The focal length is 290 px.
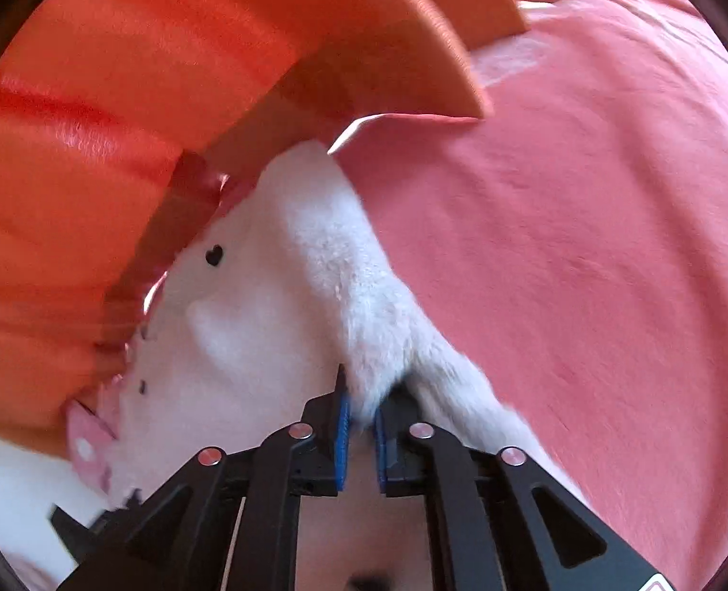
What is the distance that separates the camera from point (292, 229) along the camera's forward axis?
0.511 feet

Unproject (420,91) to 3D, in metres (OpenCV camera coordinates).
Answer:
(0.033, -0.120, 0.141)

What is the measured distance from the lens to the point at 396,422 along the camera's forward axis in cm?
8.5

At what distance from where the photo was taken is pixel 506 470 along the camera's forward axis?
60 millimetres

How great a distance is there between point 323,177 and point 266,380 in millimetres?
123

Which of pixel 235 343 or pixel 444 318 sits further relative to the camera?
pixel 235 343

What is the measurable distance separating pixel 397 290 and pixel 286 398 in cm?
7.9

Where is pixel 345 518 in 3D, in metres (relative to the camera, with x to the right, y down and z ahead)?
(-0.008, 0.093, 0.098)

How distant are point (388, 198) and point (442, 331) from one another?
0.082 metres

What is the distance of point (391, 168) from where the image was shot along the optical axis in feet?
0.538

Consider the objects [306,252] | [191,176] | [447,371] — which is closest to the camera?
[447,371]

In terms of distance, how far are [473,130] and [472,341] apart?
11.9cm

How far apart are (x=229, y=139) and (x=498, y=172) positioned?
20.4 cm

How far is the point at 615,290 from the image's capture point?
80 millimetres

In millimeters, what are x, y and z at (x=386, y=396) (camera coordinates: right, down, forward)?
(8, 35, 97)

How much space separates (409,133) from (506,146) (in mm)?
66

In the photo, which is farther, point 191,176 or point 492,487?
point 191,176

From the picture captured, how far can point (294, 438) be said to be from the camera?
0.247 feet

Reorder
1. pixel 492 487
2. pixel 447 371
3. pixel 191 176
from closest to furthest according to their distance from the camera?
pixel 492 487
pixel 447 371
pixel 191 176

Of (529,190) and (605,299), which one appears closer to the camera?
(605,299)

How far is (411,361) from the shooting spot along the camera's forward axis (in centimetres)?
10.2

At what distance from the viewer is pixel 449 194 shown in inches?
5.35

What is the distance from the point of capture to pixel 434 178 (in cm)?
14.4
